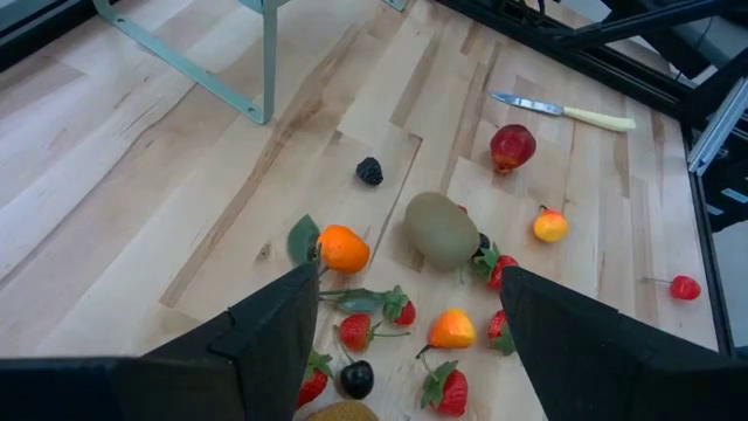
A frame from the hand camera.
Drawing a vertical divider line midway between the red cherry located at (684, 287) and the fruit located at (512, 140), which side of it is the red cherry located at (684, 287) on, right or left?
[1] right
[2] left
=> [1] right
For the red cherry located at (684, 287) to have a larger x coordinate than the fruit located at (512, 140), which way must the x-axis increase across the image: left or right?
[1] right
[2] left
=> [1] right
